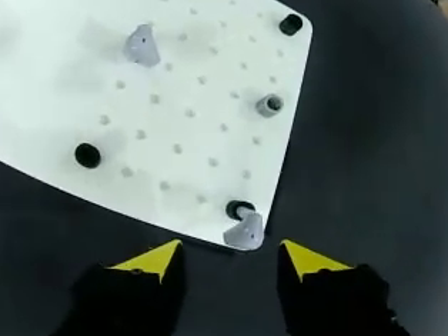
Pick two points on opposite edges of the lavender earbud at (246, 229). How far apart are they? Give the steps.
Real size: about 1.8 cm
Endpoints: (237, 249), (256, 212)
Size in the image = sqrt((256 - 237)^2 + (249 - 212)^2) = 42 px
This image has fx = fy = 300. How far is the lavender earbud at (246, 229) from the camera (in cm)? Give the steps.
Depth = focal length * real size / size in the image = 300 * 1.8 / 42 = 12.9 cm
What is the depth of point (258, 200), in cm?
16.6
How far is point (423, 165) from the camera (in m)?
0.24
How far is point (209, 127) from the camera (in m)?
0.16
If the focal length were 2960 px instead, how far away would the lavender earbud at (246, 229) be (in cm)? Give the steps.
Depth = focal length * real size / size in the image = 2960 * 1.8 / 42 = 126.9 cm
